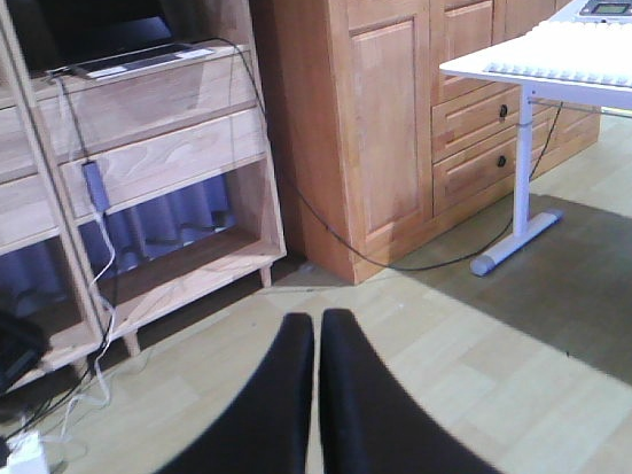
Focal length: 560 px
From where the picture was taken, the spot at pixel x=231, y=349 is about 1.60 m away.
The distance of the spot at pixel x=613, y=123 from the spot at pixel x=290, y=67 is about 1.96 m.
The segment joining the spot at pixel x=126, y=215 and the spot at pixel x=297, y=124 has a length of 0.63 m.
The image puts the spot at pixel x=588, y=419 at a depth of 1.26 m.
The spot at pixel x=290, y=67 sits 1.59 m from the camera.
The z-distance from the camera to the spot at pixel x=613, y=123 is 2.80 m.
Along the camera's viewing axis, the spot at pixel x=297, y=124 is 1.68 m out.
